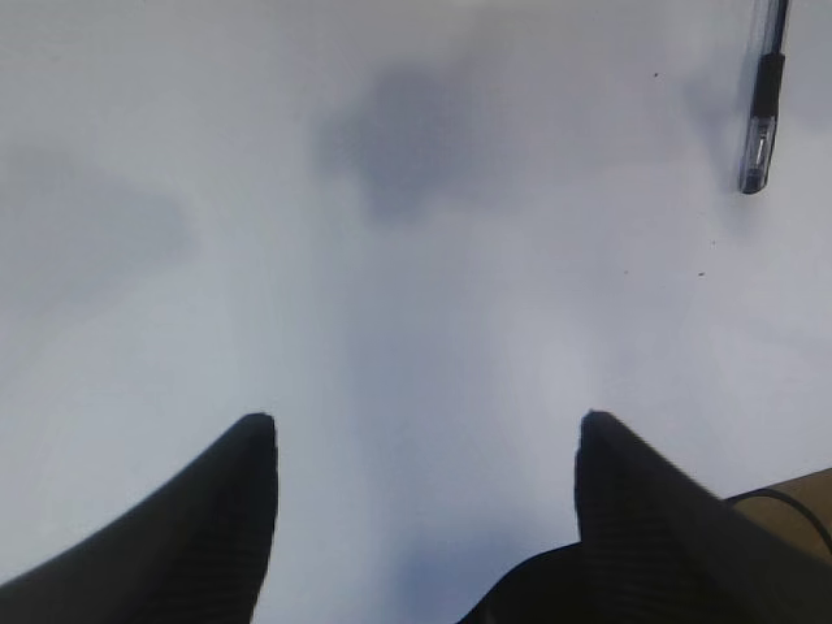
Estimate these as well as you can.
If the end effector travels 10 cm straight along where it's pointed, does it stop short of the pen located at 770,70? Yep
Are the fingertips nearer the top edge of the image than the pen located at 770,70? Nope
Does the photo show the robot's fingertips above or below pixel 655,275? Below
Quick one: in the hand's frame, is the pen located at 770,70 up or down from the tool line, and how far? Up by 6.0 cm
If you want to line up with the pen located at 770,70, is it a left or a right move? Right
